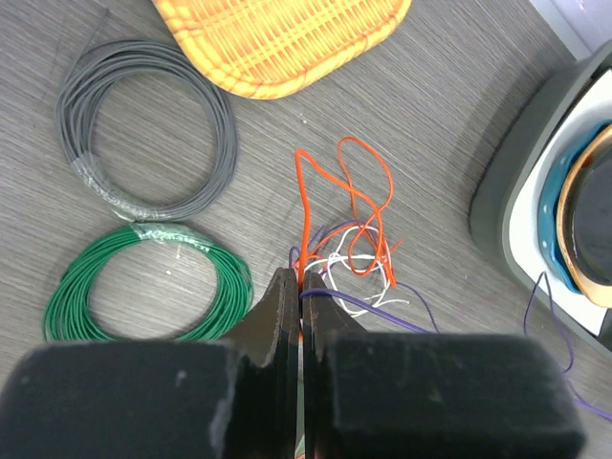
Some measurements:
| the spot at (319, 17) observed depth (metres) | 0.282 |
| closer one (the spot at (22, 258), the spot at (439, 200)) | spot at (22, 258) |
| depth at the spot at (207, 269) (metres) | 0.299 |
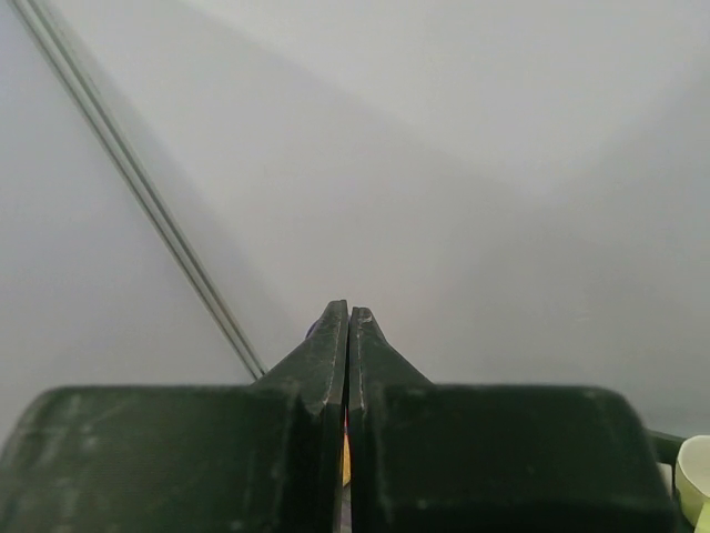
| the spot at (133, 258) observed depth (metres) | 0.753 |
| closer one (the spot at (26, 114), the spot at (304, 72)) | spot at (304, 72) |
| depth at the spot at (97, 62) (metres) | 0.643 |
